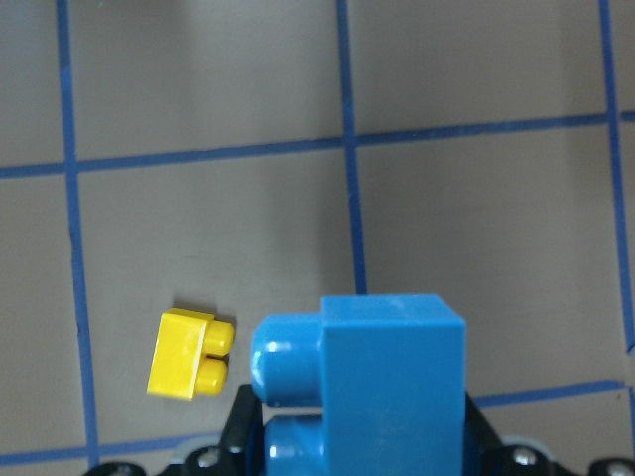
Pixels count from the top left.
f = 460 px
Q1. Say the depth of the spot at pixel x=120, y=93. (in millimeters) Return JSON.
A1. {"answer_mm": 392}

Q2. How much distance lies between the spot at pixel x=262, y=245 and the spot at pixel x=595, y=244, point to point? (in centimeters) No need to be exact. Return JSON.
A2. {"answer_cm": 30}

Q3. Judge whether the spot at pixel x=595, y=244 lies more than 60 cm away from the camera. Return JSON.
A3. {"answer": false}

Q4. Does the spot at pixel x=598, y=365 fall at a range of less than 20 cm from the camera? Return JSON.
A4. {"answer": false}

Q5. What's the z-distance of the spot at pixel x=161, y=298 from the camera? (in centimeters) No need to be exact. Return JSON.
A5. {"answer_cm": 39}

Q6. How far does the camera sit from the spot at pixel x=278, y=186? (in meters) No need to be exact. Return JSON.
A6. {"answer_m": 0.40}

